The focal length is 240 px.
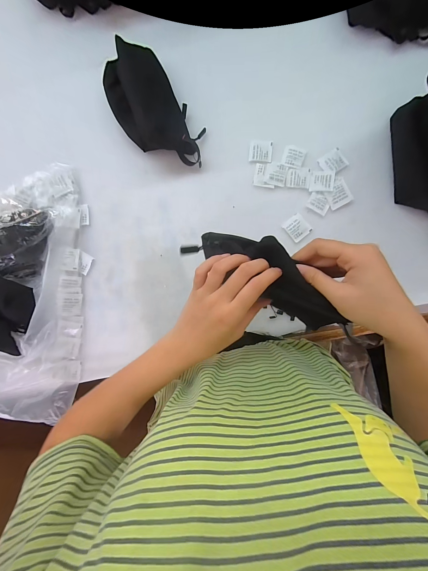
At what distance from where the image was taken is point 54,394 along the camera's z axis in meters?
0.432

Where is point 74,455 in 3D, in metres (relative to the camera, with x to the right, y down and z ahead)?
(-0.151, 0.184, 0.262)

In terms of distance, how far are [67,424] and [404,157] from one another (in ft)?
2.094

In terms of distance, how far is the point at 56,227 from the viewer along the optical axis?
1.420 ft

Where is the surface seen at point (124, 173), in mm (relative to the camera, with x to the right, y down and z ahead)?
(-171, -215, 465)

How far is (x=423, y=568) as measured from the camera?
0.128 meters

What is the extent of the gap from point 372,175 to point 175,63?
0.414 metres

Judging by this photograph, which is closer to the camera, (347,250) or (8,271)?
(347,250)

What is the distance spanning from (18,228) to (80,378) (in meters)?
0.289

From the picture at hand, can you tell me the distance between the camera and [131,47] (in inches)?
15.11

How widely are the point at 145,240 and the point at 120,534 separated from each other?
1.296ft

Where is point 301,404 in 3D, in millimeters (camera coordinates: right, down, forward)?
(80, 110, 222)

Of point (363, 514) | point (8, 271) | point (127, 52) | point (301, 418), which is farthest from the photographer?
point (8, 271)

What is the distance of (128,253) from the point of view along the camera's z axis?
0.460m

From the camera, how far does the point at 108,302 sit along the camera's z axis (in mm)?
467

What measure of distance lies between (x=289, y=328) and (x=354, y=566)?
1.053 ft

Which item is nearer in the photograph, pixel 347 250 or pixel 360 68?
pixel 347 250

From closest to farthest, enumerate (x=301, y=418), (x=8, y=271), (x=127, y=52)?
(x=301, y=418) < (x=127, y=52) < (x=8, y=271)

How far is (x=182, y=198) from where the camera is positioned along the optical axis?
0.458 meters

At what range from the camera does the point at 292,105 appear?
17.38 inches

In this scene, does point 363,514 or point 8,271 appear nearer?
point 363,514

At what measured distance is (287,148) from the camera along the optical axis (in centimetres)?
43.9

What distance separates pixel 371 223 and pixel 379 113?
19.4 centimetres
